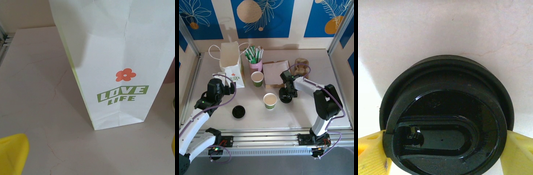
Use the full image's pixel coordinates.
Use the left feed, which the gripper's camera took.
How much space is there between your fingertips and the paper bag near <126, 55> in millimeters? Answer: 92 mm
